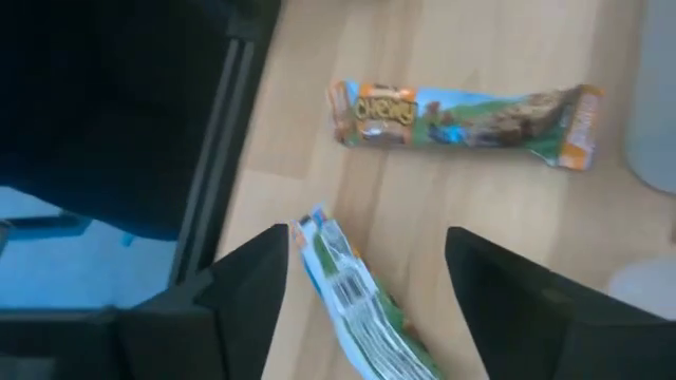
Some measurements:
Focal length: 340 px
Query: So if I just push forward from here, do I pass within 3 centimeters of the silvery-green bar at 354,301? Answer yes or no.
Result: No
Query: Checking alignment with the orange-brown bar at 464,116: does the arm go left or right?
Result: Right
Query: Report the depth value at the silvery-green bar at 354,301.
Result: 17.4 centimeters
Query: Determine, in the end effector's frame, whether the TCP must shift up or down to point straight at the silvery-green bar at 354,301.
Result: Down
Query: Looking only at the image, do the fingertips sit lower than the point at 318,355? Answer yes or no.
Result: No
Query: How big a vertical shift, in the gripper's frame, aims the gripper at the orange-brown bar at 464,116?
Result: Up 3.1 centimeters
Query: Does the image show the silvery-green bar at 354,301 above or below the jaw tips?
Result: Below
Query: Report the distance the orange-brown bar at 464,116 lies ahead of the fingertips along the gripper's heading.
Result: 7.3 centimeters
